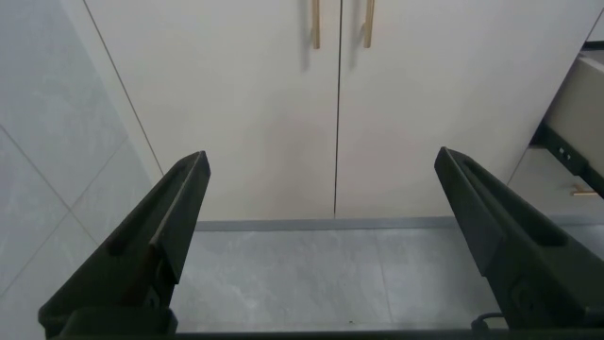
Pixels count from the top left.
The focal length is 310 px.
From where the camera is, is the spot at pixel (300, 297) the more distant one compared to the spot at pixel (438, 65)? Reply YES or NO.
YES

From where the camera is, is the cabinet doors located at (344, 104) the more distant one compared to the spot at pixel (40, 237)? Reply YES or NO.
YES

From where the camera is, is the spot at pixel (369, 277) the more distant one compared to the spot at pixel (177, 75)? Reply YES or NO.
YES

